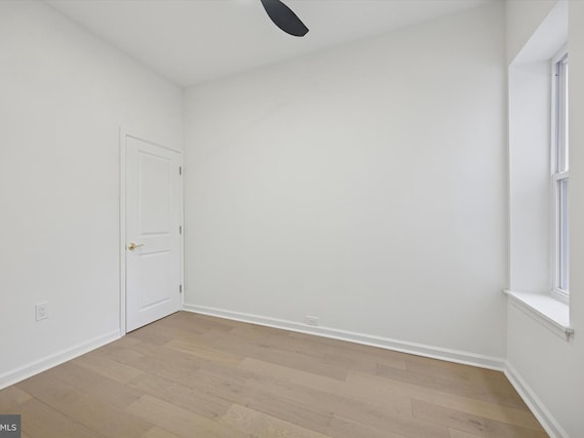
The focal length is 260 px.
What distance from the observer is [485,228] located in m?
2.20

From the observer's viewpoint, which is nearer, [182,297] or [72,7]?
[72,7]

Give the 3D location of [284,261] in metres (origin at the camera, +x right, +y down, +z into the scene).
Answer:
(-0.09, 0.46, 2.84)

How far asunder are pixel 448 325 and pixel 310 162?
6.29ft

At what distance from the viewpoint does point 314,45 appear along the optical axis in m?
2.62

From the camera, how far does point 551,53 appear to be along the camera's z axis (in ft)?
6.34

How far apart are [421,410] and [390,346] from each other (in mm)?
784

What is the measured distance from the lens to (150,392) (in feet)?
5.67

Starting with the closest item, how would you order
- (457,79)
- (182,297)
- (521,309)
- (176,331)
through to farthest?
(521,309)
(457,79)
(176,331)
(182,297)

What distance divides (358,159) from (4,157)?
2809mm

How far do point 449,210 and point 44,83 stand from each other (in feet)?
11.4

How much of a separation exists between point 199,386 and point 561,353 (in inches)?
85.1

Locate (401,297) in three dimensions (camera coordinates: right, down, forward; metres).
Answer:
(0.98, 0.71, 2.43)

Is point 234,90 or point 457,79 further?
point 234,90

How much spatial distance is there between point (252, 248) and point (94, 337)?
1705 millimetres

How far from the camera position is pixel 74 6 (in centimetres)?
204

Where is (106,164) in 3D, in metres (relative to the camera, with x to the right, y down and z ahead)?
(-1.81, -0.53, 2.44)

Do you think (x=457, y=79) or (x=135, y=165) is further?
(x=135, y=165)

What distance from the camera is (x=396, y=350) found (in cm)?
242

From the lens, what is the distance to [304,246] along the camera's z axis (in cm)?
276

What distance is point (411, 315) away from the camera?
240 centimetres

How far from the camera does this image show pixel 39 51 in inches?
77.0

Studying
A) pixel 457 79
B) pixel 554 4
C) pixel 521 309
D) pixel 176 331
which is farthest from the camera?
pixel 176 331
